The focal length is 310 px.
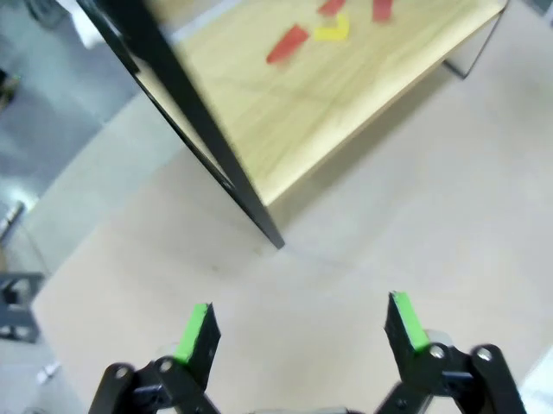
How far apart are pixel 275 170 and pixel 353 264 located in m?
0.19

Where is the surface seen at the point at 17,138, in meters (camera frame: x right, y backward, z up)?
(-1.902, -1.665, 0.541)

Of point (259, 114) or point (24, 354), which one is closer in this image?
point (259, 114)

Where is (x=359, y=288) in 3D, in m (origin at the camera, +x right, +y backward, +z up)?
(0.096, -0.362, -0.091)

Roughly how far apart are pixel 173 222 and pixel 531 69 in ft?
2.25

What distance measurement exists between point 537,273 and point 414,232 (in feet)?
0.69

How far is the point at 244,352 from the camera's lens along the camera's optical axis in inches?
14.05

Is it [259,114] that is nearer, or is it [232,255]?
[259,114]

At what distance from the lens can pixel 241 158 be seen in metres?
0.24

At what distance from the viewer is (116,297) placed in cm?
39.0

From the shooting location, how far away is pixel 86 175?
151.1 centimetres

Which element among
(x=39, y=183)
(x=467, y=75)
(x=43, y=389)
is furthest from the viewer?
(x=39, y=183)

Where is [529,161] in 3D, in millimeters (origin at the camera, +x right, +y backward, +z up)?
(386, -371, 79)

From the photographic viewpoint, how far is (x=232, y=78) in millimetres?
263

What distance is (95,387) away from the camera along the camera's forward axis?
35.8 cm

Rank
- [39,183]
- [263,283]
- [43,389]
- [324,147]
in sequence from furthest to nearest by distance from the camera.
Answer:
[39,183], [43,389], [263,283], [324,147]

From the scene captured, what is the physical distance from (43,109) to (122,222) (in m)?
2.04

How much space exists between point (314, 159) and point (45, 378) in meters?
1.91

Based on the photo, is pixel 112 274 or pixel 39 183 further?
pixel 39 183

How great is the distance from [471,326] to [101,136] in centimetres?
184.2

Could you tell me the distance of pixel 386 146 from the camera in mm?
403

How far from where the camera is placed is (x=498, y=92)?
1.329 feet

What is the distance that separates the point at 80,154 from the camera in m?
1.55
